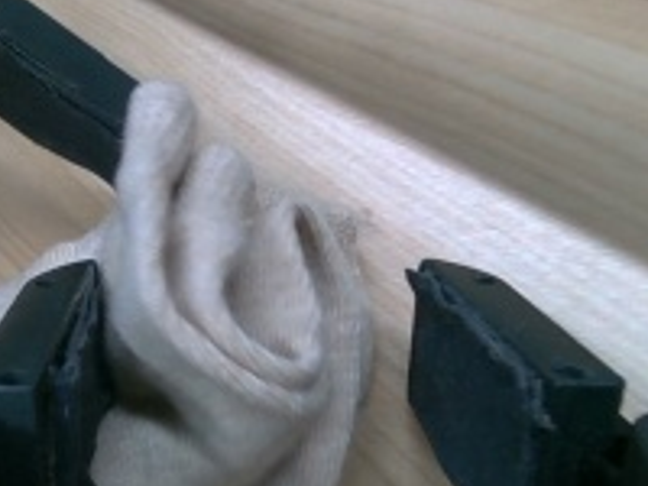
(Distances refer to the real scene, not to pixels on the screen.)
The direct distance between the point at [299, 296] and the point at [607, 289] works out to 5.8 centimetres.
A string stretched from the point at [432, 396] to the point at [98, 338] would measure 4.3 centimetres.
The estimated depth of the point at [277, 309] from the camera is 7.8 centimetres.
